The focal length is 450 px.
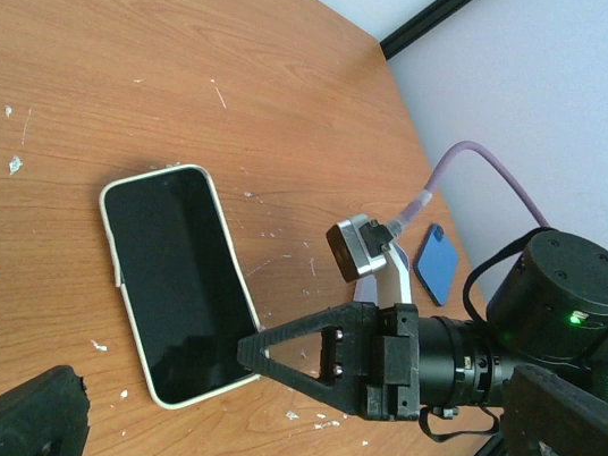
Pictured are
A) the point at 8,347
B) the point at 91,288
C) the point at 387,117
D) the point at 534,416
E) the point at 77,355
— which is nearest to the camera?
the point at 534,416

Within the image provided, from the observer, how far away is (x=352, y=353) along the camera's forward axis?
10.43 inches

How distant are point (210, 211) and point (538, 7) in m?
0.734

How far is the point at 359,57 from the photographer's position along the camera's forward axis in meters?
0.770

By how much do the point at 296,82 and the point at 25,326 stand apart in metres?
0.436

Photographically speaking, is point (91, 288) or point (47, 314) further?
point (91, 288)

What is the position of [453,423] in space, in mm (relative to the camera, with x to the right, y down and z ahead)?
(174, 228, 519)

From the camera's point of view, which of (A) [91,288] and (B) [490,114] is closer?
(A) [91,288]

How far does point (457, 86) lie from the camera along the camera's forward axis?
32.94 inches

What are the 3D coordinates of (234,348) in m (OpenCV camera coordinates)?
(-0.047, 0.081, 0.296)

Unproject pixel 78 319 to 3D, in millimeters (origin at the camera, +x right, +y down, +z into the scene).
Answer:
(-132, 53, 254)

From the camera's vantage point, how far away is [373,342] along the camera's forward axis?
26.2 cm

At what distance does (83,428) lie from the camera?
0.093 m

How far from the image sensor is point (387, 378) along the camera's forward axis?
0.797 ft

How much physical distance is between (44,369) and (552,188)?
2.460 ft

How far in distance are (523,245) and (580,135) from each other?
1.824ft

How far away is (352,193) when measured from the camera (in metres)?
0.559

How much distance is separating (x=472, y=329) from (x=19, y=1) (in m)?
0.388

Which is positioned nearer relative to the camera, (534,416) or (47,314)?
(534,416)

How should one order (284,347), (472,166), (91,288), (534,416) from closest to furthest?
(534,416) → (91,288) → (284,347) → (472,166)

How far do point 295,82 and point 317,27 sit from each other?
179 millimetres

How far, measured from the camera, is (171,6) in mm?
438

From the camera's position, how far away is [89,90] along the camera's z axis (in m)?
0.323
